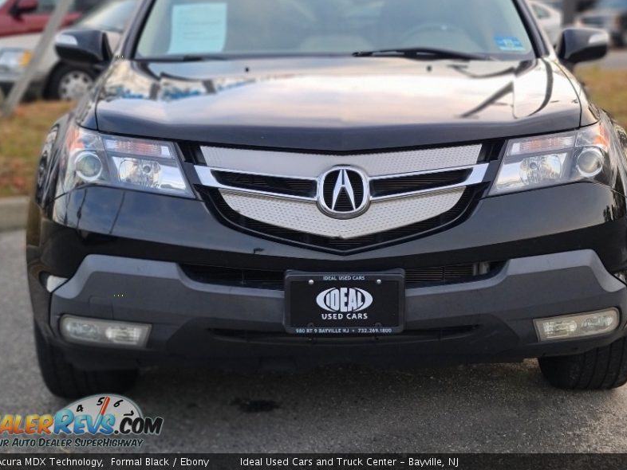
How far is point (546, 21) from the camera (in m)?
6.297
